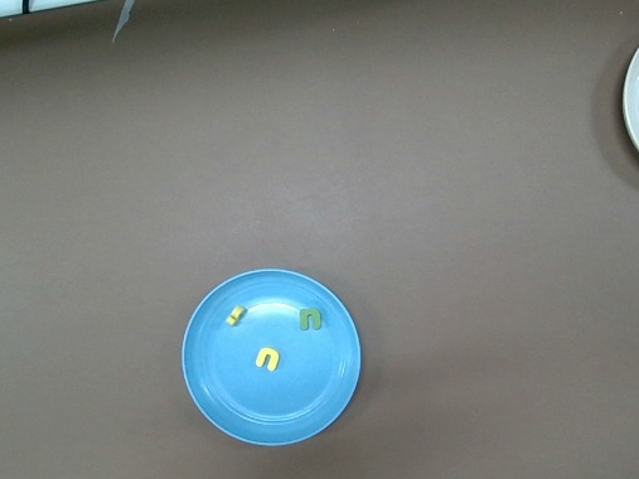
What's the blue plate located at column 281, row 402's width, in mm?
approx. 196 mm
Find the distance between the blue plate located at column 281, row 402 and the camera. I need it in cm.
approx. 56 cm
